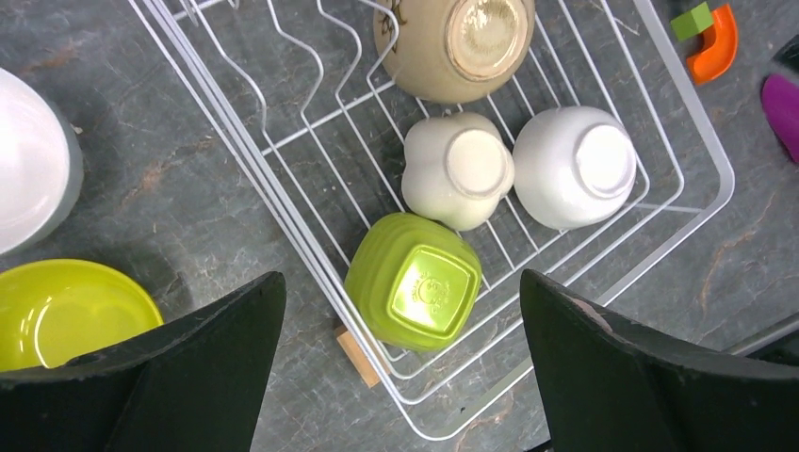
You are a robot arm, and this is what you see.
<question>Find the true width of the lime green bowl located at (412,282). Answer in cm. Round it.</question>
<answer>The lime green bowl located at (412,282): about 9 centimeters.</answer>
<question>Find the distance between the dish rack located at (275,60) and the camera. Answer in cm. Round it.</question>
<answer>Its depth is about 32 centimeters.</answer>
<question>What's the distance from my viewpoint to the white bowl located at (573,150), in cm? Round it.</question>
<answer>32 centimeters or so.</answer>
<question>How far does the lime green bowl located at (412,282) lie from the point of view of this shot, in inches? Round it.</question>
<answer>Around 11 inches.</answer>
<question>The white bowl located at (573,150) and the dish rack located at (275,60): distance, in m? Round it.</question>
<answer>That's roughly 0.25 meters.</answer>
